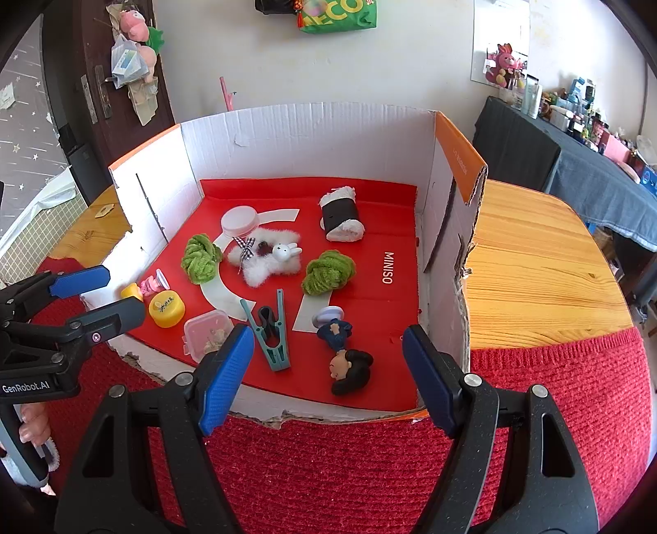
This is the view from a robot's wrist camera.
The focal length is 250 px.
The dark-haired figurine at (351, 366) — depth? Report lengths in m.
Its depth is about 0.121 m.
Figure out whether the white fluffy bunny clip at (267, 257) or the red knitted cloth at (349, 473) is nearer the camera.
That's the red knitted cloth.
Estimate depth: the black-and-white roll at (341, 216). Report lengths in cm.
20.5 cm, roughly.
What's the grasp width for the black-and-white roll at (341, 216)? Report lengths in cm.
It measures about 3.3 cm.
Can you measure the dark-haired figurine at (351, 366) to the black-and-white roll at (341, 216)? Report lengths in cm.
I'd say 12.5 cm.
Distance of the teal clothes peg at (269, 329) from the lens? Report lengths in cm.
15.1 cm.
